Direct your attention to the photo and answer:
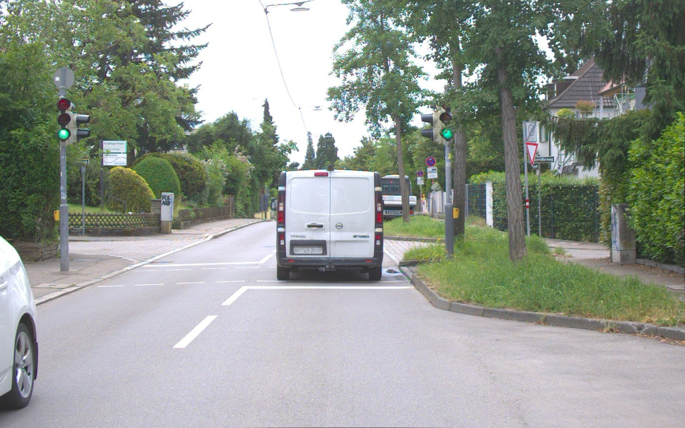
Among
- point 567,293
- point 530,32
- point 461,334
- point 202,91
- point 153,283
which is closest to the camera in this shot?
point 461,334

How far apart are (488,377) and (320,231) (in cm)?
1023

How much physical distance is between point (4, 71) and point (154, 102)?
30184 mm

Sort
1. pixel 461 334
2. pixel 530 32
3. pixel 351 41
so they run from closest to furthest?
1. pixel 461 334
2. pixel 530 32
3. pixel 351 41

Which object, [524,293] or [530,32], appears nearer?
[524,293]

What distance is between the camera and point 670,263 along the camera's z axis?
2143 cm

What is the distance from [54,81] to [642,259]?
12913 millimetres

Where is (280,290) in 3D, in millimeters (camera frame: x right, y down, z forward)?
(-941, 1262, 19290)

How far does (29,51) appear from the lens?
25.9 metres

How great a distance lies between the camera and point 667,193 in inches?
813

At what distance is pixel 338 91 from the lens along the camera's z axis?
43.3 meters

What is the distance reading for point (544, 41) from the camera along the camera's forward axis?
17.1m

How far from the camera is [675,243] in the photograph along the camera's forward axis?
20.7 m

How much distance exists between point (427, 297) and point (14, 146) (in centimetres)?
1236

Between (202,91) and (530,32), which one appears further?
(202,91)

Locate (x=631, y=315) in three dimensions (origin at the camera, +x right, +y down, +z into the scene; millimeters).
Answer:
(3119, 1125, 13081)

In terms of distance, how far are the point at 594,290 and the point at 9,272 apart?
299 inches

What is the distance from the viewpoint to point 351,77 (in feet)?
147

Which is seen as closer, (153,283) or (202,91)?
(153,283)

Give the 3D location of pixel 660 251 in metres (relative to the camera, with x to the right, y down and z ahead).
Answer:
(5.70, 0.74, 21.78)

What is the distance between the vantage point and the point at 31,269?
8.99 metres

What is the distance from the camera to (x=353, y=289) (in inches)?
761

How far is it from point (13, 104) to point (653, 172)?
1347 centimetres
